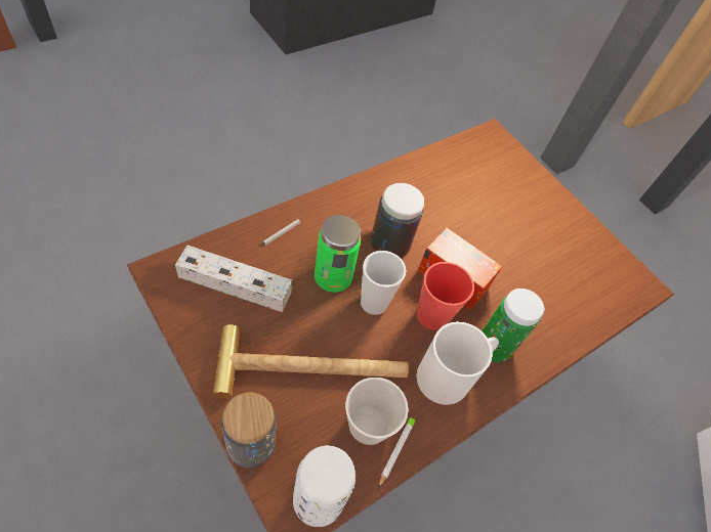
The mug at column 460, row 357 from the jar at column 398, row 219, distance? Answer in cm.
24.7
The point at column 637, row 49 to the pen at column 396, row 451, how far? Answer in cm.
154.8
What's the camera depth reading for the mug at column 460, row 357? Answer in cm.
89.4
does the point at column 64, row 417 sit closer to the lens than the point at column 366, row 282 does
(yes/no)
no
